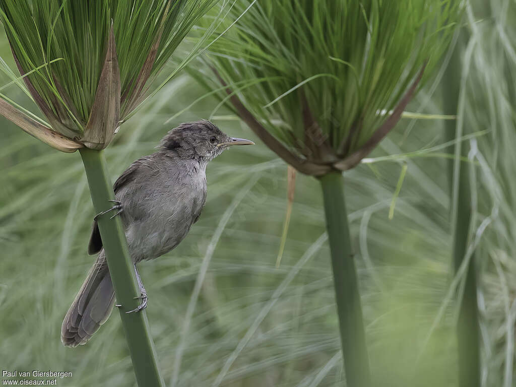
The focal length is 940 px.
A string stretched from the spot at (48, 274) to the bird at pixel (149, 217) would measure 291 mm.
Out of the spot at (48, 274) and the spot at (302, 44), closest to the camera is the spot at (302, 44).
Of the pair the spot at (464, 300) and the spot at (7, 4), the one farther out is the spot at (464, 300).
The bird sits 678 mm from the camera.
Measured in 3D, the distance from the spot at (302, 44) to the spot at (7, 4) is 200 mm.
